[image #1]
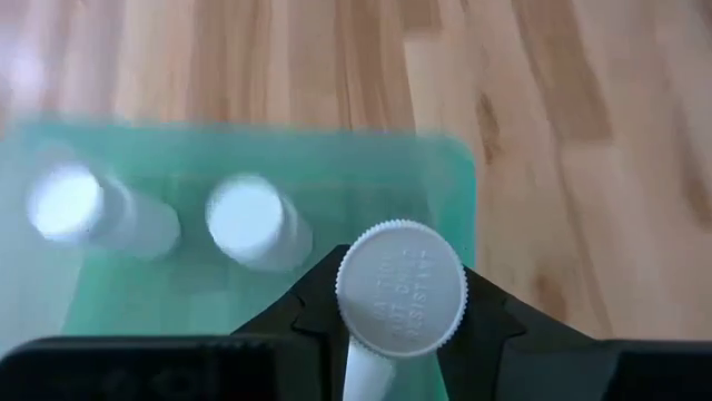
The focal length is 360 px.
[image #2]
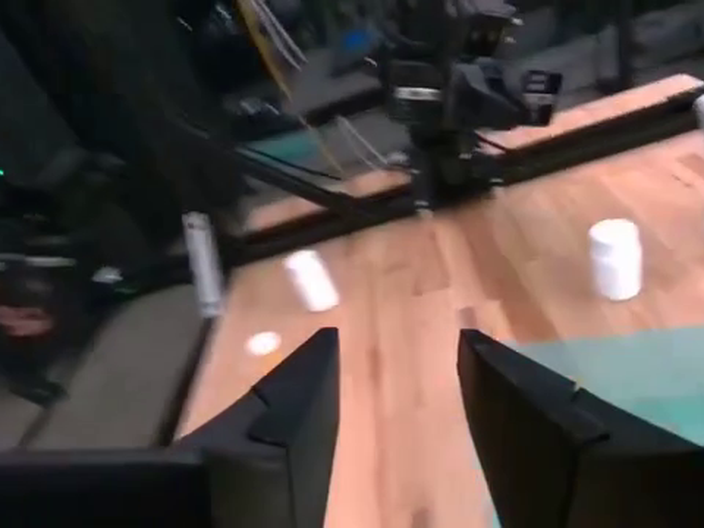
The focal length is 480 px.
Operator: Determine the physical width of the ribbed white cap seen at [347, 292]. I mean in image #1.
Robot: 2.6 centimeters
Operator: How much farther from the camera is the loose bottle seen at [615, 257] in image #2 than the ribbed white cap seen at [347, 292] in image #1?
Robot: 35.4 centimeters
